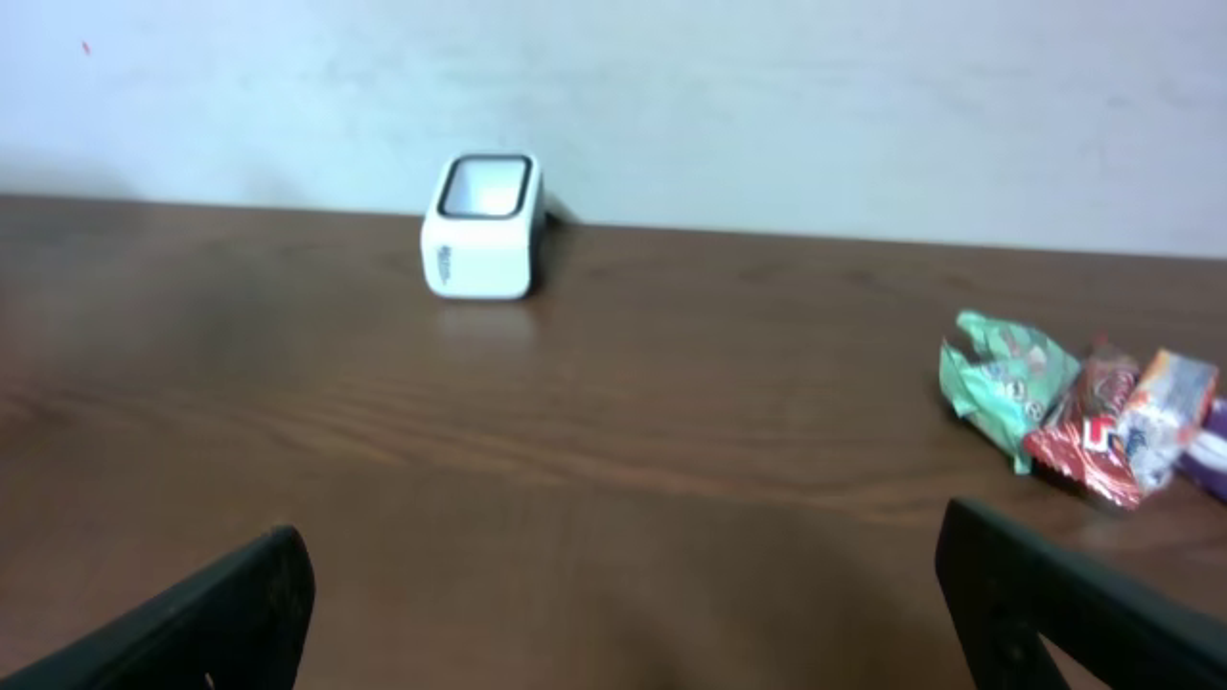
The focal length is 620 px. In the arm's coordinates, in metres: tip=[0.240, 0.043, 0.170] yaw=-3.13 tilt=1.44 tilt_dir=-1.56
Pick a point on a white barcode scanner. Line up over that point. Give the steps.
White barcode scanner: pixel (484, 223)
Going straight down, the gripper lands: below the picture
Error right in the picture ≈ -0.100 m
Error up in the picture ≈ 0.395 m
Picture right, in the arm's axes = (cos(yaw), sin(yaw)) = (cos(-3.13), sin(-3.13)) = (-1.000, -0.012)
Picture up, in the arm's axes = (-sin(yaw), cos(yaw)) = (0.012, -1.000)
Move = error right × picture right + error up × picture up = -0.100 × (-1.000, -0.012) + 0.395 × (0.012, -1.000) = (0.105, -0.394) m
Goal = tip + move = (0.240, 0.043) + (0.105, -0.394) = (0.345, -0.351) m
Length of the move = √(0.105² + (-0.394)²) = 0.408 m
Already lined up (within 0.02 m)? 0.408 ≥ 0.02, so no
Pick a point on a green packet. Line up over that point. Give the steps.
Green packet: pixel (1003, 390)
Going straight down, the gripper lands: below the picture
Error right in the picture ≈ 0.217 m
Error up in the picture ≈ 0.219 m
Picture right, in the arm's axes = (cos(yaw), sin(yaw)) = (cos(-3.13), sin(-3.13)) = (-1.000, -0.012)
Picture up, in the arm's axes = (-sin(yaw), cos(yaw)) = (0.012, -1.000)
Move = error right × picture right + error up × picture up = 0.217 × (-1.000, -0.012) + 0.219 × (0.012, -1.000) = (-0.214, -0.222) m
Goal = tip + move = (0.240, 0.043) + (-0.214, -0.222) = (0.026, -0.179) m
Length of the move = √((-0.214)² + (-0.222)²) = 0.308 m
Already lined up (within 0.02 m)? 0.308 ≥ 0.02, so no
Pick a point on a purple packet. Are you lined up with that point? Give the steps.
Purple packet: pixel (1203, 460)
Going straight down, the gripper lands: below the picture
Error right in the picture ≈ 0.305 m
Error up in the picture ≈ 0.180 m
Picture right, in the arm's axes = (cos(yaw), sin(yaw)) = (cos(-3.13), sin(-3.13)) = (-1.000, -0.012)
Picture up, in the arm's axes = (-sin(yaw), cos(yaw)) = (0.012, -1.000)
Move = error right × picture right + error up × picture up = 0.305 × (-1.000, -0.012) + 0.180 × (0.012, -1.000) = (-0.303, -0.184) m
Goal = tip + move = (0.240, 0.043) + (-0.303, -0.184) = (-0.063, -0.141) m
Length of the move = √((-0.303)² + (-0.184)²) = 0.354 m
Lined up (within 0.02 m)? 0.354 ≥ 0.02, so no
